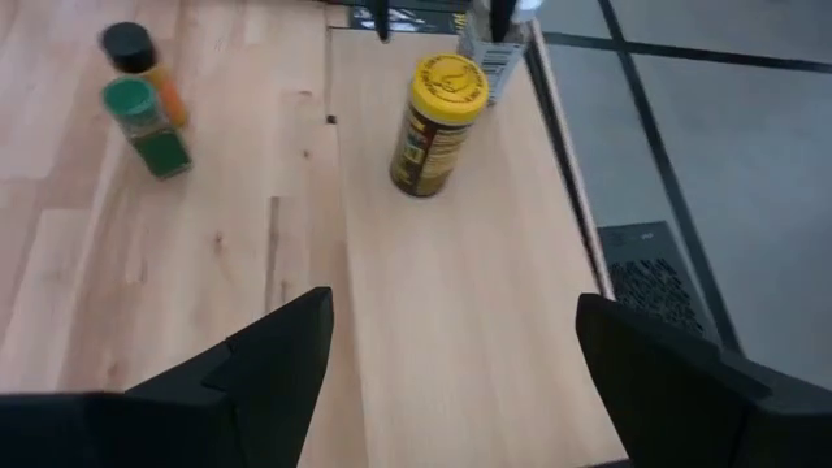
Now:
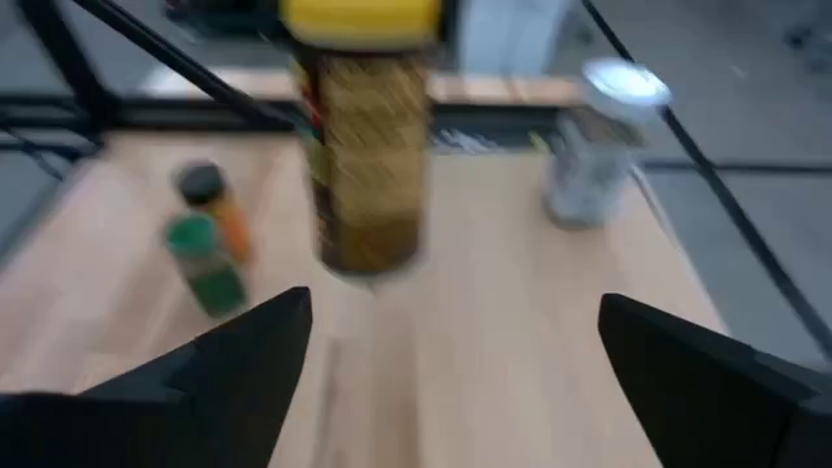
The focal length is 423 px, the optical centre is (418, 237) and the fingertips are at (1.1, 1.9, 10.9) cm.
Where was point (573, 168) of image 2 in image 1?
[471, 57]
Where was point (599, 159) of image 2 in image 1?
[491, 52]
